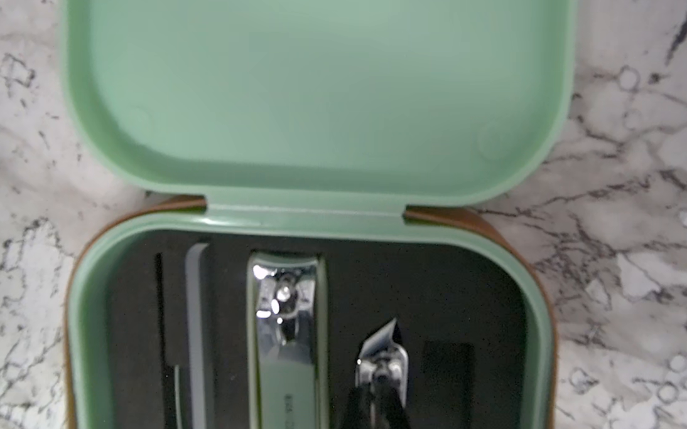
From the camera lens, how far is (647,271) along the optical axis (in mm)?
102

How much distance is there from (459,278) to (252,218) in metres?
0.05

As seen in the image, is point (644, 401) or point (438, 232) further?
point (644, 401)

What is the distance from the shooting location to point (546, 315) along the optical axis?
89mm

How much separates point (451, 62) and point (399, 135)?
18mm

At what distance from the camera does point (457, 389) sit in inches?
3.94

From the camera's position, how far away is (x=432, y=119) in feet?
0.29

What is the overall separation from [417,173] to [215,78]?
1.93 inches

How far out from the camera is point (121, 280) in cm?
10.2

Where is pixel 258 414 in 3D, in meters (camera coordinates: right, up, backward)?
(-0.019, -0.044, -0.106)

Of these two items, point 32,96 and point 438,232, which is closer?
point 438,232

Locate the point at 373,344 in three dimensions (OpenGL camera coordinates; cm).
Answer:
(0.7, -2.7, -9.9)

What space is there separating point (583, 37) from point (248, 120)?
0.08 meters

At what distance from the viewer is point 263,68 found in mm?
91

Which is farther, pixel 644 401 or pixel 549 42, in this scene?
pixel 644 401

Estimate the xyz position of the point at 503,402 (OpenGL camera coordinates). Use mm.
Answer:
(37, -40, -98)

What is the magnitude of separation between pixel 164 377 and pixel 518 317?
0.08 meters

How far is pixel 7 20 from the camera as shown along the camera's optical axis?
0.11 metres

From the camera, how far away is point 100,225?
0.12 metres

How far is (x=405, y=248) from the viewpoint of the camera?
0.303 ft

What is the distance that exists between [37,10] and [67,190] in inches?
1.67
